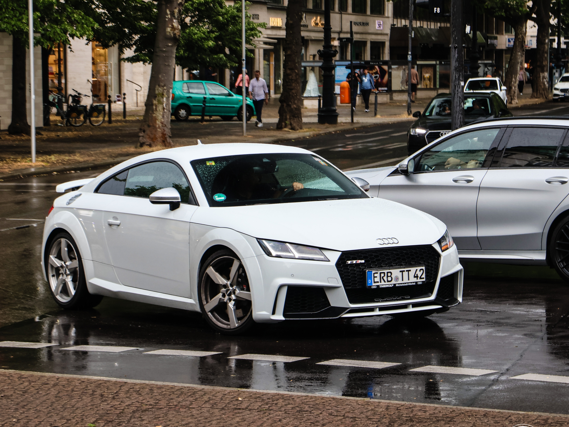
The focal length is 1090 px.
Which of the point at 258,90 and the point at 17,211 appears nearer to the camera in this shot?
the point at 17,211

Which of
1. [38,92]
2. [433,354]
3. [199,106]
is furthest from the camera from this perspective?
[199,106]

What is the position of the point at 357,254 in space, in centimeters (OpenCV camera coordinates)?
(52, 29, 773)

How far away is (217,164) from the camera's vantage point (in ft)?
28.8

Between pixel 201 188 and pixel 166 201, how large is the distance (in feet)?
1.02

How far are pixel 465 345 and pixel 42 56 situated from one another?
33.4m

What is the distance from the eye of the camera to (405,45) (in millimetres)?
76876

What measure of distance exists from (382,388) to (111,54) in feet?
154

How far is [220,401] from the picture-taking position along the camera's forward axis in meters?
5.86

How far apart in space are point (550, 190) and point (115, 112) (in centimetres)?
4030

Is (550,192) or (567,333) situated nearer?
(567,333)

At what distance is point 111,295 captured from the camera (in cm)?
922

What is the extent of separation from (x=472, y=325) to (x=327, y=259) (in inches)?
60.4

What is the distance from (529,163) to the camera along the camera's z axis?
1034cm

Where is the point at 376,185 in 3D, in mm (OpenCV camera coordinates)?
(947, -289, 11273)

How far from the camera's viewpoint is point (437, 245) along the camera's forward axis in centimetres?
810

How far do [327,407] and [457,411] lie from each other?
675mm

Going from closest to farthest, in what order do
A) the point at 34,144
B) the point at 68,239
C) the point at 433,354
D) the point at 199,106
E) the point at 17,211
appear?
the point at 433,354
the point at 68,239
the point at 17,211
the point at 34,144
the point at 199,106

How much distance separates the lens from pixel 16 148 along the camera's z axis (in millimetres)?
28157

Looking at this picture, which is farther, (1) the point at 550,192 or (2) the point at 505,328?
(1) the point at 550,192

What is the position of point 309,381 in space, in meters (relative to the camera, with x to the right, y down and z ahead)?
(0.15, 1.02, 6.64)

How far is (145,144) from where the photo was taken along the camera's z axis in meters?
28.0

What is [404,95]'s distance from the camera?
64046mm
